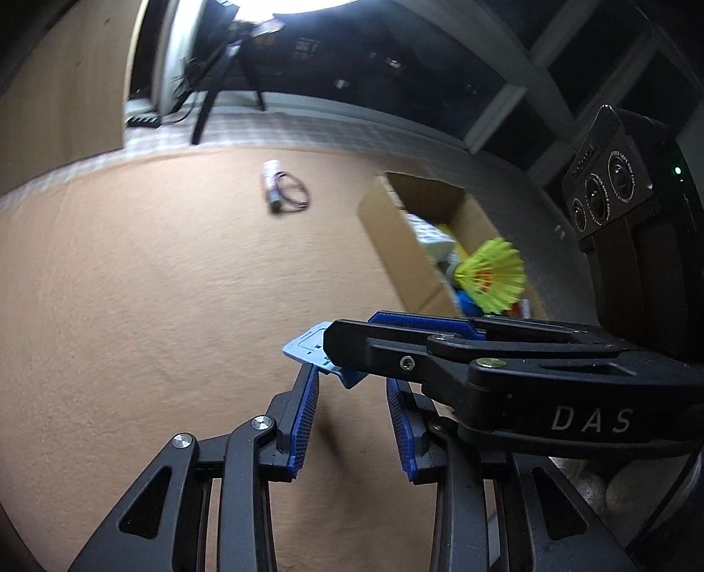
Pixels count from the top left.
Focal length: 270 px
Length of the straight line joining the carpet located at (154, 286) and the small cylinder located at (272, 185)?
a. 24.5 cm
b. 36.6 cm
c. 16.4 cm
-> c. 16.4 cm
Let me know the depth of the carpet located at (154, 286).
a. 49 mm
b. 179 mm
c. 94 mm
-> b. 179 mm
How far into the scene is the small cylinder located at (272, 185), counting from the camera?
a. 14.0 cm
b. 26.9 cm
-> b. 26.9 cm
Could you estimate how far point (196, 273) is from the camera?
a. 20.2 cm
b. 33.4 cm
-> a. 20.2 cm
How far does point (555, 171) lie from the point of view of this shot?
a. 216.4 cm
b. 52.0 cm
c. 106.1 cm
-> c. 106.1 cm
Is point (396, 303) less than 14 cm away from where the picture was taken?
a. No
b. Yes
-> a. No
